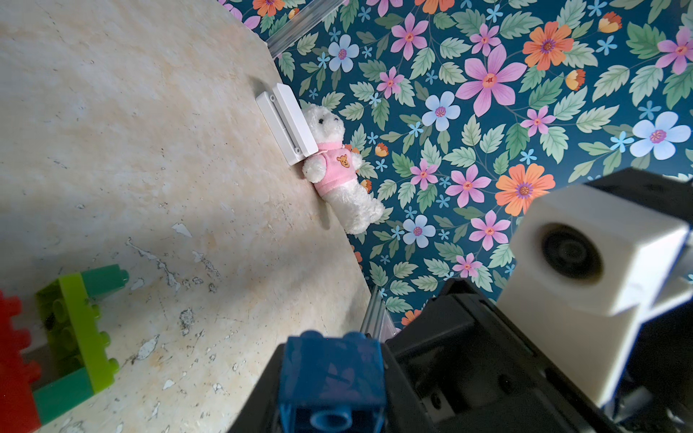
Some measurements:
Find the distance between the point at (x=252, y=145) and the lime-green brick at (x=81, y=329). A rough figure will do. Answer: My estimate is 33cm.
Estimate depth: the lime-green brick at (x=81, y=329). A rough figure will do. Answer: The camera is 14cm from the lime-green brick at (x=81, y=329).
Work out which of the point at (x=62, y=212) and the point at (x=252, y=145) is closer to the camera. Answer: The point at (x=62, y=212) is closest.
